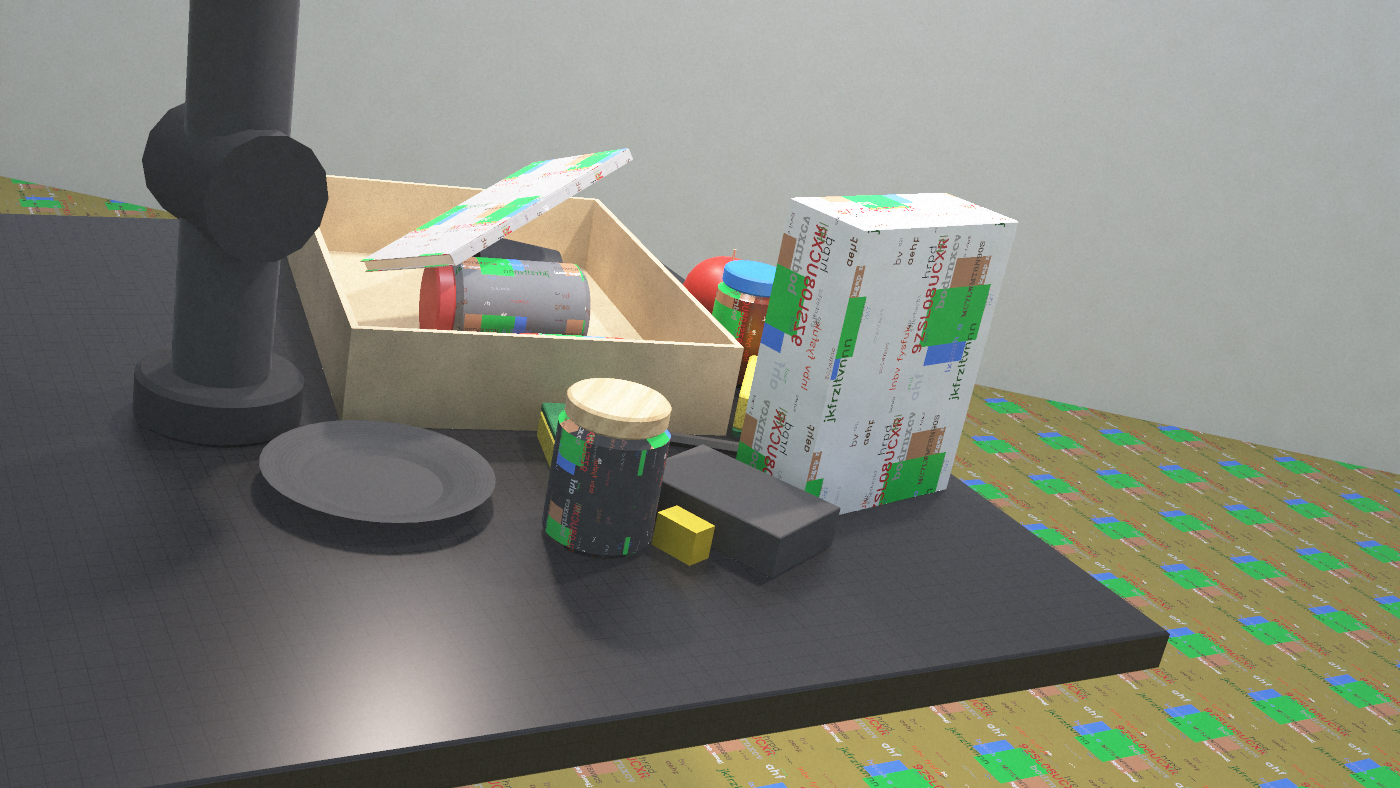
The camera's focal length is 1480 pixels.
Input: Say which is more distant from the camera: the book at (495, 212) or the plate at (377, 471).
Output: The book
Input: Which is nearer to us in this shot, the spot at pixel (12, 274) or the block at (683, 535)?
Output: The block at (683, 535)
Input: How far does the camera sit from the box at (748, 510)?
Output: 98.2 centimeters
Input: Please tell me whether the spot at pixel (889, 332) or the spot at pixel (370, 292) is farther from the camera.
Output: The spot at pixel (370, 292)
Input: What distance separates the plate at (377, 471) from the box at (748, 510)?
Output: 25.0 centimeters
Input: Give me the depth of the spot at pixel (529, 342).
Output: 108.4 centimeters
